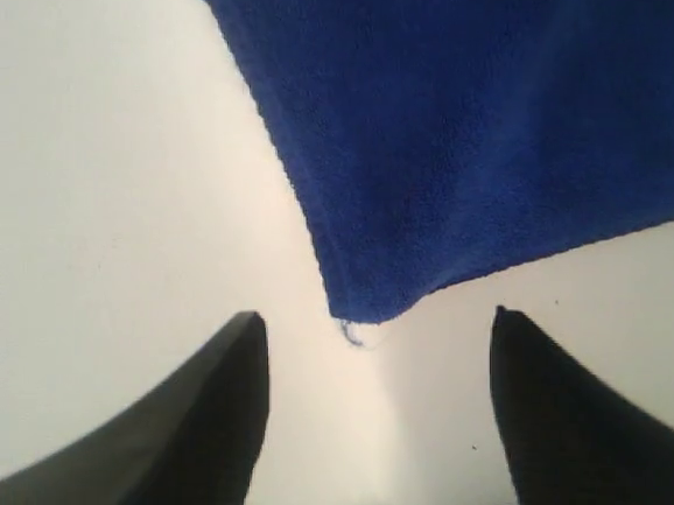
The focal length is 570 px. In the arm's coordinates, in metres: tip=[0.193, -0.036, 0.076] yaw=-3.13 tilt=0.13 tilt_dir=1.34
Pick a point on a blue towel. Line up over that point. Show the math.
Blue towel: at (481, 109)
Going straight down, the gripper lands at: (383, 212)
Error right in the image ~ 0.026 m
Error up in the image ~ 0.033 m
Image right, in the arm's axes = (cos(yaw), sin(yaw)) = (cos(-3.13), sin(-3.13)) = (-1.000, -0.012)
Image up, in the arm's axes = (-sin(yaw), cos(yaw)) = (0.012, -1.000)
Move = error right * image right + error up * image up = 0.026 * (-1.000, -0.012) + 0.033 * (0.012, -1.000) = (-0.026, -0.033) m
Goal = tip + move = (0.193, -0.036) + (-0.026, -0.033) = (0.167, -0.069) m
Length of the move = sqrt((-0.026)**2 + (-0.033)**2) = 0.042 m
Lined up before moving (within 0.02 m)? 0.042 >= 0.02, so no
